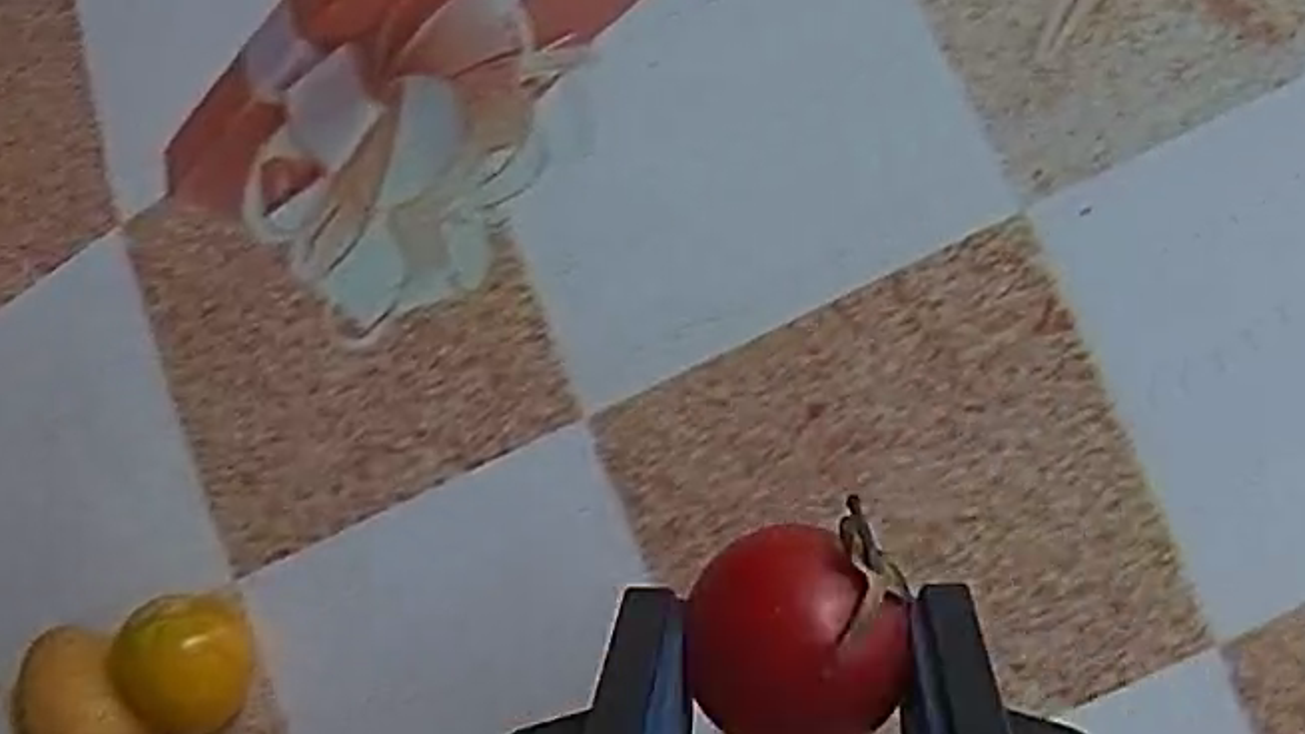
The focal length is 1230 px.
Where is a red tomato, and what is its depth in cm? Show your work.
Position in the image: (779, 665)
Endpoints: (709, 563), (875, 729)
Apparent size = √((875 - 709)² + (729 - 563)²) = 235 px
Physical size ≈ 2.2 cm
Distance = focal length · physical size / apparent size = 1230 · 2.2 / 235 = 11.5 cm
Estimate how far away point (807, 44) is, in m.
0.169
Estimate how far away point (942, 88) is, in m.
0.165
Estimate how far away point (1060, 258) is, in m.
0.160
